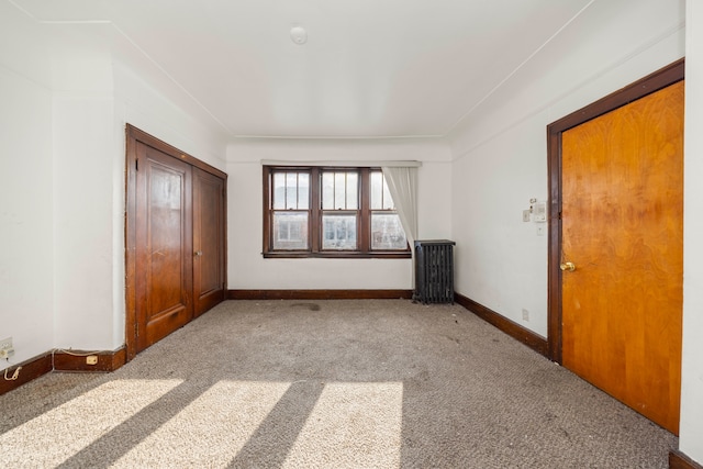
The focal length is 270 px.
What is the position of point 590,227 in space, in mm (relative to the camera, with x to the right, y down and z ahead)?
(1784, -49, 2039)

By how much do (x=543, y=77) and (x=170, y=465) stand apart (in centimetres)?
377

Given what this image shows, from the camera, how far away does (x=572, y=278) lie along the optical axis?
220 centimetres

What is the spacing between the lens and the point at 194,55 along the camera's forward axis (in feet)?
7.25

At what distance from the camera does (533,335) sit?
2576mm

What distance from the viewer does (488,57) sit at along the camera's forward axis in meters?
2.25

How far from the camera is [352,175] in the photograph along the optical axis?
15.5ft

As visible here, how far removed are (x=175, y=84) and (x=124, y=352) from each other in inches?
97.5

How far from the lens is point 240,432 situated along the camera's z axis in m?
1.54

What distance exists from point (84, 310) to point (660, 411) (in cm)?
409

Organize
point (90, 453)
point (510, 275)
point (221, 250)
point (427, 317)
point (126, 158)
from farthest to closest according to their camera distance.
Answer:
point (221, 250) → point (427, 317) → point (510, 275) → point (126, 158) → point (90, 453)

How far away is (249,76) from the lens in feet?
8.21

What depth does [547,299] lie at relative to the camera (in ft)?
7.94

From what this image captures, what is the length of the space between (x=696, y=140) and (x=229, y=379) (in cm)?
304

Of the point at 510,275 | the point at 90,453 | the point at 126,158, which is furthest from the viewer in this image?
the point at 510,275

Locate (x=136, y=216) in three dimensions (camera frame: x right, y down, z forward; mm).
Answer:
(-1952, -160, 2482)

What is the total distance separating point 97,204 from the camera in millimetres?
2266

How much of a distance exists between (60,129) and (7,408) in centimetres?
204

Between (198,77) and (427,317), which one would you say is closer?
(198,77)

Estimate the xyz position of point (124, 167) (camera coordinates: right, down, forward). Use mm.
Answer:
(-1973, -583, 2375)

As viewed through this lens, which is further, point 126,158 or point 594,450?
point 126,158

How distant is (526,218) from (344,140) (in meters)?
2.73

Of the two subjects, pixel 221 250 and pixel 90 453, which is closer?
pixel 90 453
